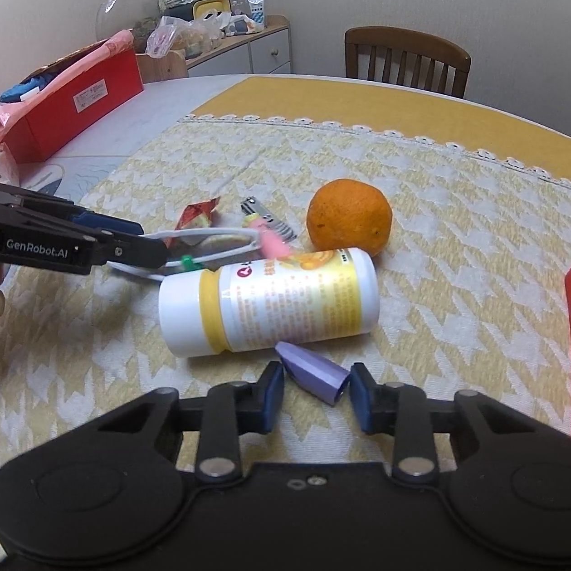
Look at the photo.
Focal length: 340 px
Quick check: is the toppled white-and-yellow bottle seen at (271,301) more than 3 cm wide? yes
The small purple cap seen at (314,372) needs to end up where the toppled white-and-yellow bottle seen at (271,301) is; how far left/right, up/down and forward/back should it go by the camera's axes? left: 2.0 cm; up: 3.0 cm; forward: 1.2 cm
